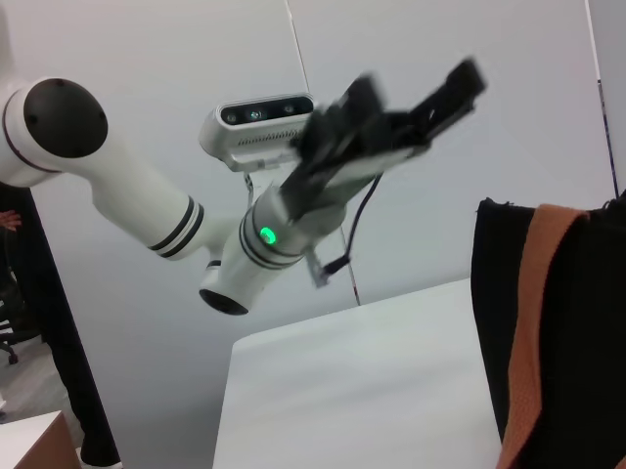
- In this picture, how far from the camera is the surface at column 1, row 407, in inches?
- The surface at column 1, row 407 has a depth from the camera of 101.0 inches.
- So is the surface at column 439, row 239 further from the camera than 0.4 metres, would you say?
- yes
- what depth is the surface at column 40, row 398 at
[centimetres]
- The surface at column 40, row 398 appears at a camera distance of 256.5 centimetres.
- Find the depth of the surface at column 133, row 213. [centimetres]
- The distance from the camera to the surface at column 133, row 213 is 51.8 centimetres.
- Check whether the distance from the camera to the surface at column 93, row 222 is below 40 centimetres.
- no
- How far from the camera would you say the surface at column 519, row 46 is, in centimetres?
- From the viewpoint of this photo, the surface at column 519, row 46 is 81.1 centimetres away.
